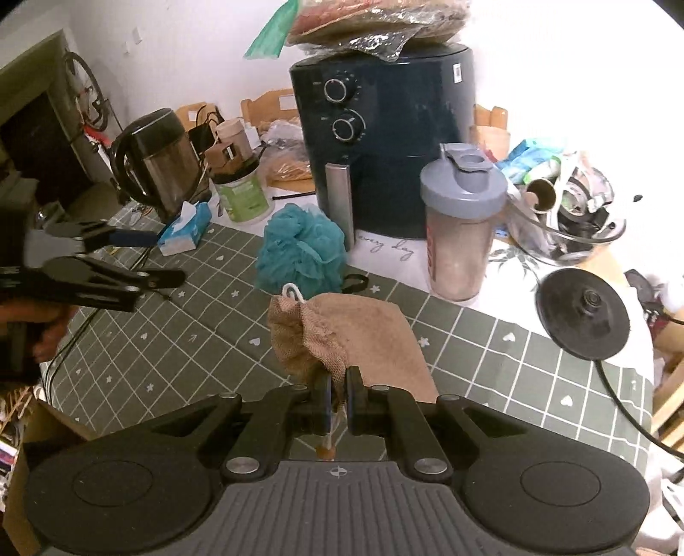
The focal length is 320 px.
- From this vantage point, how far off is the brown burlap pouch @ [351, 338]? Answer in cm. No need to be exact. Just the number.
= 16
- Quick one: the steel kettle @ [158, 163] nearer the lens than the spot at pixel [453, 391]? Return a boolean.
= False
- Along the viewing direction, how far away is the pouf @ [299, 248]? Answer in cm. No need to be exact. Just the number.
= 38
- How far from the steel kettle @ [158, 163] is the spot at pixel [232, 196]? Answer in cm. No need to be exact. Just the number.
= 22
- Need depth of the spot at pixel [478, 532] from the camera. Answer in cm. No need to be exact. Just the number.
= 4
